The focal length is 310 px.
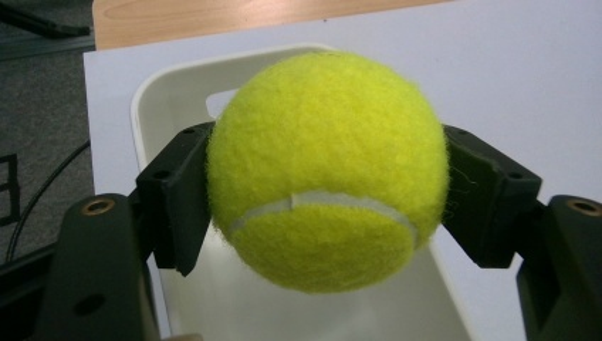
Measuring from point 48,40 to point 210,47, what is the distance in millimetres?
1175

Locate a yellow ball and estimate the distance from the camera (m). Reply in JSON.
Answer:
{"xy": [327, 171], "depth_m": 0.069}

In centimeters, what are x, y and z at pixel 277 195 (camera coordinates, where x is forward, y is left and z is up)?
(7.2, 0.5, -0.6)

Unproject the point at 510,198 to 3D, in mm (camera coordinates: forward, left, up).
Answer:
(75, -52, -7)

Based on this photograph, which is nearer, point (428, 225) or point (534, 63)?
point (428, 225)

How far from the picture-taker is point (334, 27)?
28.2cm

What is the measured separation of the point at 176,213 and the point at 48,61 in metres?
1.32

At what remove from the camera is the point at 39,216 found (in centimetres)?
85.1

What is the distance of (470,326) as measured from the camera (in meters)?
0.10

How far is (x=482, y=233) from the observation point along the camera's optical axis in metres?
0.08

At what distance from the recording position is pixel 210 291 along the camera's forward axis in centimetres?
18.8

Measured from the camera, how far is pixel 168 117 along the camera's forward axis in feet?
0.49

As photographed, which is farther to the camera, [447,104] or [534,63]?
[534,63]

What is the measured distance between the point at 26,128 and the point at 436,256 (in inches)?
48.35

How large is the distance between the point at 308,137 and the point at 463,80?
0.852 feet

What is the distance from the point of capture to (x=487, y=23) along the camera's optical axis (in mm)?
306

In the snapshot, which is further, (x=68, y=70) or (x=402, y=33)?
(x=68, y=70)

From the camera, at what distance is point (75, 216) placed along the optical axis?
7.0 centimetres
